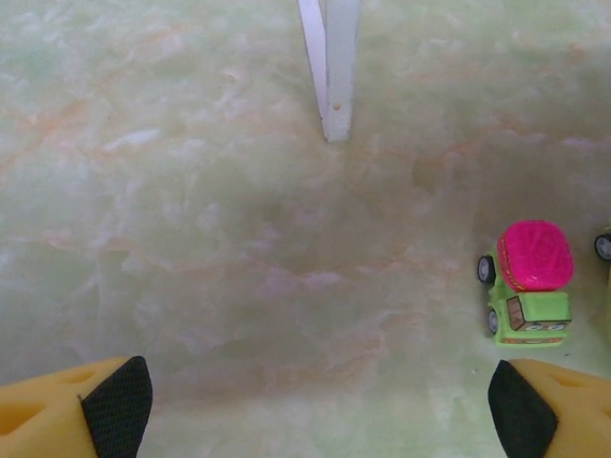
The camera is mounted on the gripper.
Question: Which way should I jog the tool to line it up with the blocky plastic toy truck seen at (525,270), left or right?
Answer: right

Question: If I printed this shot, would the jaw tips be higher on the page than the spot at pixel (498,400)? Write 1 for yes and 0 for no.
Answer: 1

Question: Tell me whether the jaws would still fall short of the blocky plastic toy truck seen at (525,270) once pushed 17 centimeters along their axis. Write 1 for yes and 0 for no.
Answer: 0

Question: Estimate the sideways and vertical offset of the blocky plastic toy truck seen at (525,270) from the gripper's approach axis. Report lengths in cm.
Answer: 8.1 right and 2.6 down

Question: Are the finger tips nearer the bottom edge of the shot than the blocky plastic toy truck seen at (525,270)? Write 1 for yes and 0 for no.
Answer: 1

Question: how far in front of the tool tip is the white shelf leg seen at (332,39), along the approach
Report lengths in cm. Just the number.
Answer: 9.3

